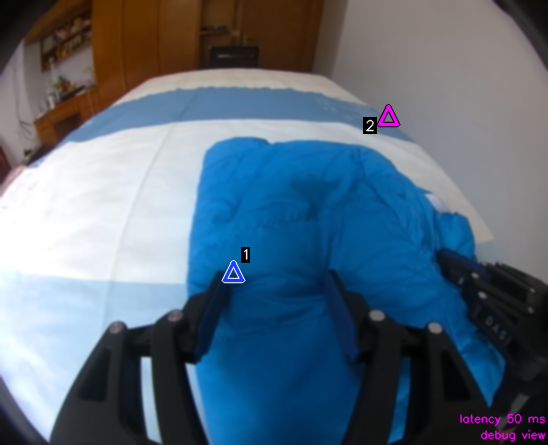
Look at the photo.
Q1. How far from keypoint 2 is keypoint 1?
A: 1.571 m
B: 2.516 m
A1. A

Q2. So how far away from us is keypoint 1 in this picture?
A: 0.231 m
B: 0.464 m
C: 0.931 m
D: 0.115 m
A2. D

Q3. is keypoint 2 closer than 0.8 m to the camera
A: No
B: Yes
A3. A

